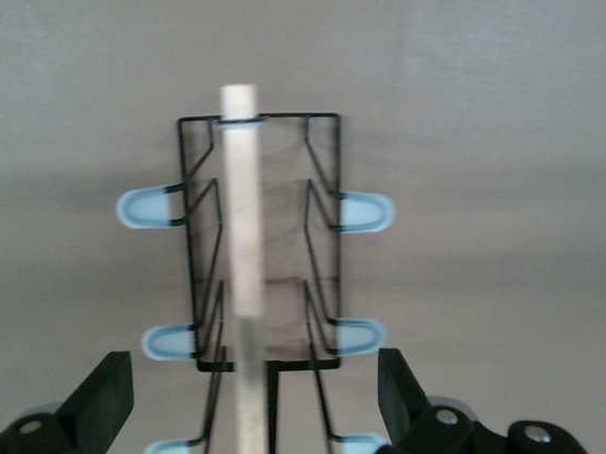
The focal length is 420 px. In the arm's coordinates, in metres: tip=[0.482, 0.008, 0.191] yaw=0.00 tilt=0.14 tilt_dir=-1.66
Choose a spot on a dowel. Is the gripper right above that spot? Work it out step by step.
Dowel: pixel (243, 260)
Where the gripper would land: (274, 219)
Error right in the image: about -0.013 m
Error up in the image: about 0.011 m, ignoring height (the point only appears below the landing spot because of the viewpoint)
Image right, in the arm's axes = (cos(yaw), sin(yaw)) = (cos(0.00), sin(0.00)) = (1.000, 0.000)
Image up, in the arm's axes = (-sin(yaw), cos(yaw)) = (0.000, 1.000)
Move = error right * image right + error up * image up = -0.013 * (1.000, 0.000) + 0.011 * (0.000, 1.000) = (-0.013, 0.011) m
New position = tip + move = (0.482, 0.008) + (-0.013, 0.011) = (0.469, 0.019) m
Length of the move = sqrt((-0.013)^2 + 0.011^2) = 0.017 m
Lined up (within 0.02 m)? 0.017 < 0.02, so yes
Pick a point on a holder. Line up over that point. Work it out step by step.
Holder: pixel (340, 260)
Where the gripper would land: (274, 219)
Error right in the image: about 0.057 m
Error up in the image: about -0.038 m
Image right, in the arm's axes = (cos(yaw), sin(yaw)) = (cos(0.00), sin(0.00)) = (1.000, 0.000)
Image up, in the arm's axes = (-sin(yaw), cos(yaw)) = (0.000, 1.000)
Move = error right * image right + error up * image up = 0.057 * (1.000, 0.000) + (-0.038) * (0.000, 1.000) = (0.057, -0.038) m
New position = tip + move = (0.482, 0.008) + (0.057, -0.038) = (0.539, -0.030) m
Length of the move = sqrt(0.057^2 + (-0.038)^2) = 0.069 m
Lined up to begin with (within 0.02 m)? 0.069 >= 0.02, so no
